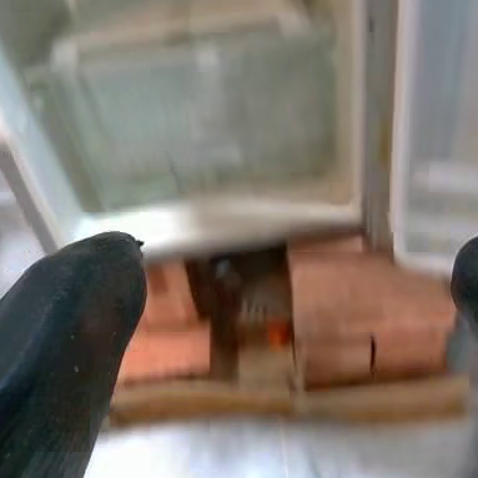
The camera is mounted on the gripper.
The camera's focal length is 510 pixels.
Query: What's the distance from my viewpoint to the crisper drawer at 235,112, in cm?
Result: roughly 67.3 cm
